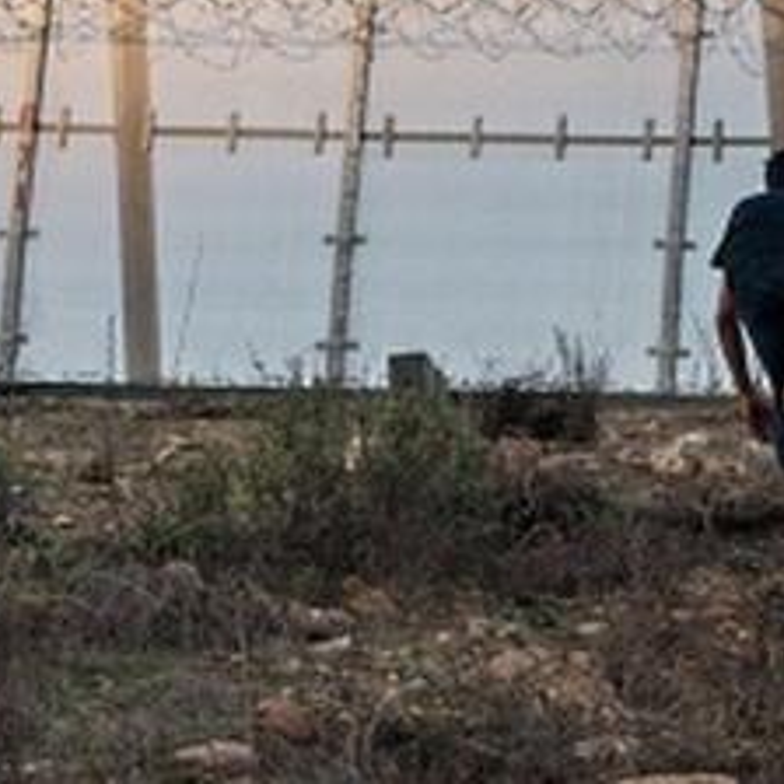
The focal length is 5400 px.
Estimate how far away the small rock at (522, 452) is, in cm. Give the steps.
Opposite edges: (493, 450), (544, 454)
True size ≈ 18.0 cm
Size in the image = √((544 - 493)² + (454 - 450)²) = 51 px
Depth = focal length × true size / size in the image = 5400 × 18.0 / 51 = 1905.9 cm
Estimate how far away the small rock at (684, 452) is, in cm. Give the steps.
Opposite edges: (649, 460), (705, 460)
True size ≈ 20.5 cm
Size in the image = 705 - 649 = 56 px
Depth = focal length × true size / size in the image = 5400 × 20.5 / 56 = 1976.8 cm
